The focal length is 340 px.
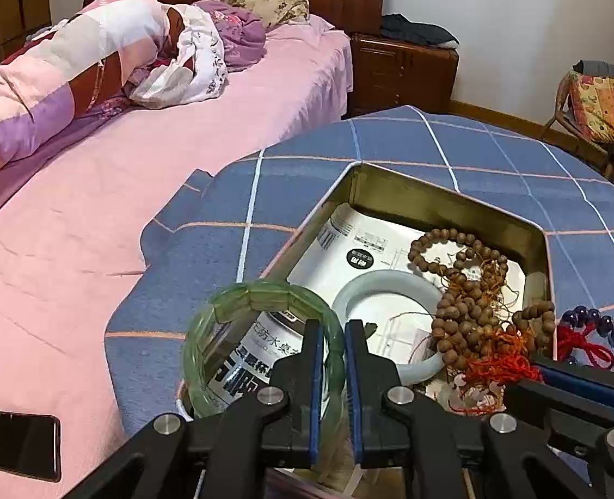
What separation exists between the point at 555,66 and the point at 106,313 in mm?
2344

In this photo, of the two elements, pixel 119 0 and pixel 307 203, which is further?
pixel 119 0

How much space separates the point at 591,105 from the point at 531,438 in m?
1.55

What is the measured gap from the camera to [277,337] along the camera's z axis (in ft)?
0.56

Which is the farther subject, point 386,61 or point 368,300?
point 386,61

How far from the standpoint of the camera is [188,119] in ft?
2.25

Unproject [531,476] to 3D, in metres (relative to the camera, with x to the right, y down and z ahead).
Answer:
(0.046, 0.049, 0.047)

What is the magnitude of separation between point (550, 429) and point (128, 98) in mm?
972

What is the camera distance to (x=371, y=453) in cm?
6.3

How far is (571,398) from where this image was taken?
7.6 cm

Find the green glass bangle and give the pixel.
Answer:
[229,304]

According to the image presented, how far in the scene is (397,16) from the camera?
1481mm

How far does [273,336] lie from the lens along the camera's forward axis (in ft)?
0.56

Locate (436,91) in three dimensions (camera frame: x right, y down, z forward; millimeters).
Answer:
(622, -773, 1416)

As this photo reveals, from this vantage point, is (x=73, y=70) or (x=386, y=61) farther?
(x=386, y=61)

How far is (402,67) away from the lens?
1.39m

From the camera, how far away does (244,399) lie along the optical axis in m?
0.08

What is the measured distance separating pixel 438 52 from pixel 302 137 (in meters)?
1.41
